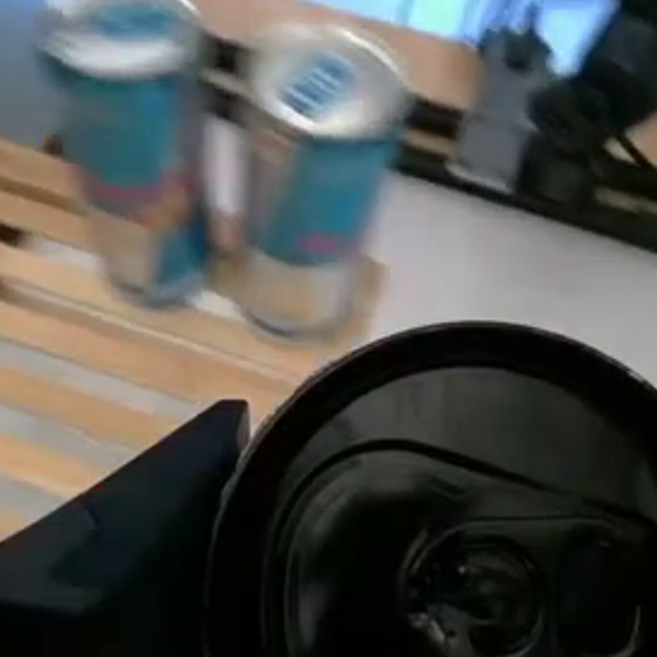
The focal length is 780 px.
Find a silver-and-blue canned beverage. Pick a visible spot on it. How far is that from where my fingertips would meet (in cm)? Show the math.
Where the fingertips would meet: pixel (430, 434), depth ≈ 11.0 cm
Silver-and-blue canned beverage: pixel (123, 37), depth ≈ 24.5 cm
Forward = object depth − fingertip depth = 24.5 − 11.0 = 13.5 cm
Right of the fingertips ≈ -8.4 cm
Down from the fingertips ≈ -10.1 cm
Total distance = √(forward² + right² + down²) = √(13.5² + (-8.4)² + (-10.1)²) = 18.8 cm
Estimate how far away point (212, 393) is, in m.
0.33
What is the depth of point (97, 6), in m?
0.25
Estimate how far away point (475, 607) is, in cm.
8.2
